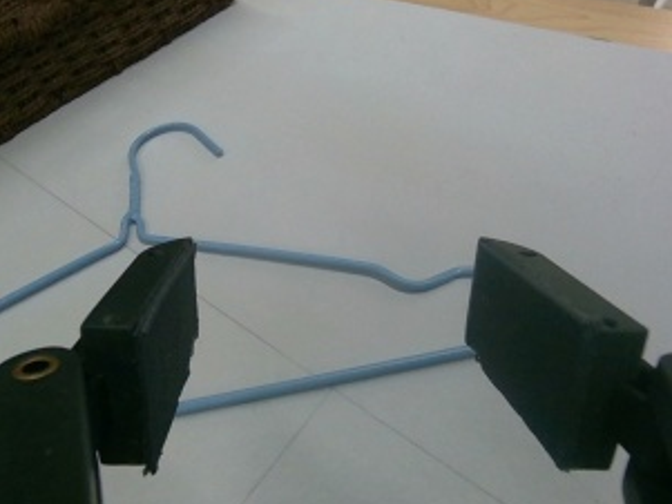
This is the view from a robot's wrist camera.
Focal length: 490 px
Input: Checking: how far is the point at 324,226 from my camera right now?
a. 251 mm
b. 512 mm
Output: a.
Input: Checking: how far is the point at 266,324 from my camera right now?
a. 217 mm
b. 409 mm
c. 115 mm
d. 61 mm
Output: a.
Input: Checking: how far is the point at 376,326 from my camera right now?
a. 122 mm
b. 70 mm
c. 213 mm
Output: c.
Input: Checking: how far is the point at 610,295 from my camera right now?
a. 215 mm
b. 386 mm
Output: a.
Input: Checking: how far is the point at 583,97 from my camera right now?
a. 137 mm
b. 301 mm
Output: b.
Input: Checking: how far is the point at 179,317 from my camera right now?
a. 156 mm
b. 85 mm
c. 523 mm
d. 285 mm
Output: b.
